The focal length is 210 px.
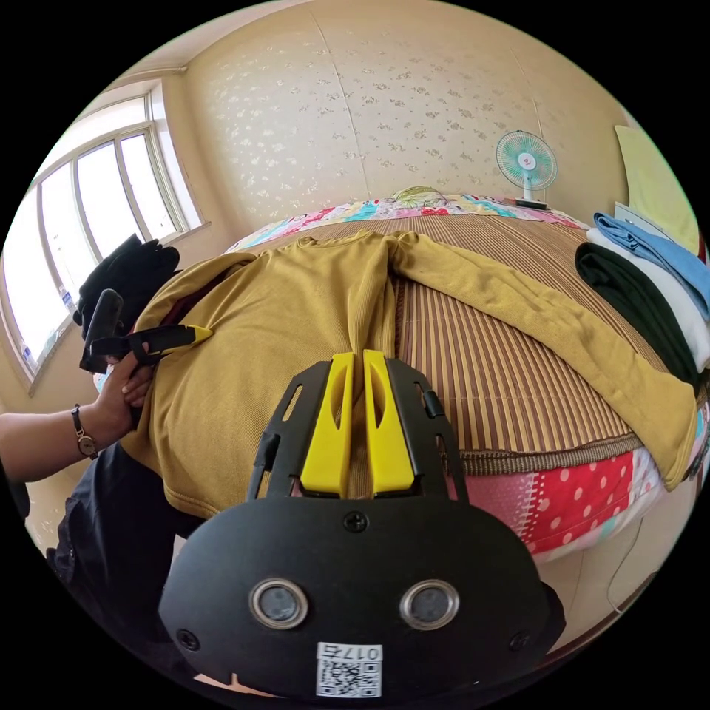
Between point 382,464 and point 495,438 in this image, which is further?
point 495,438

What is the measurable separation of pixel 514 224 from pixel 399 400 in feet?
2.581

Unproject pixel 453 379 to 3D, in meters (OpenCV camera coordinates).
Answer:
(0.074, 0.013, 0.148)

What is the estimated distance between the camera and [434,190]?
37.87 inches

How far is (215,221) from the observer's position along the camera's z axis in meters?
1.389

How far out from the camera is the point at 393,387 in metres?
0.095

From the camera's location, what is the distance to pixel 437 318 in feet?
0.657

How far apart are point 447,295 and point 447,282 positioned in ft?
0.049

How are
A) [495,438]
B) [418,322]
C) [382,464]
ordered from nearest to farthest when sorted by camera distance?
1. [382,464]
2. [495,438]
3. [418,322]

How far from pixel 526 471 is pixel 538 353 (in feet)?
0.353

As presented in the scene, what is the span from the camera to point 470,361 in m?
0.155

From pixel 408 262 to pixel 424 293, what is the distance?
0.064 metres

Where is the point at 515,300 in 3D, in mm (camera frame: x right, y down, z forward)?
(165, -65, 174)

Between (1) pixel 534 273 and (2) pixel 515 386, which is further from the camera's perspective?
(1) pixel 534 273

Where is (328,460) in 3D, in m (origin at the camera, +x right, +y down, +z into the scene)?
(-0.010, 0.033, 0.067)

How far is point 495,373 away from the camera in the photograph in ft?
0.462

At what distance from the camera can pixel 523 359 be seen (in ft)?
0.467

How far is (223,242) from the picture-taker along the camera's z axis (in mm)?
1501

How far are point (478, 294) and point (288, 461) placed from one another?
0.751 ft

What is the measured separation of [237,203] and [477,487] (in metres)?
2.320

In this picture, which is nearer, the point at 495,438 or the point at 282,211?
the point at 495,438

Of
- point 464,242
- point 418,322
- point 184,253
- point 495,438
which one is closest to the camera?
point 495,438

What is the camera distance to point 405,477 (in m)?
0.061
